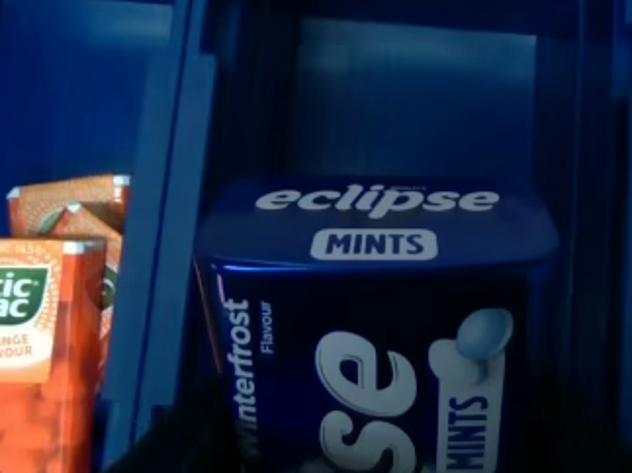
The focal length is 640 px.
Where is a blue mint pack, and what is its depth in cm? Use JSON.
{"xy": [372, 274], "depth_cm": 6.1}
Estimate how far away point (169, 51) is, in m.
0.13
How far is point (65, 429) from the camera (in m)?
0.15
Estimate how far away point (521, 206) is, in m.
0.07
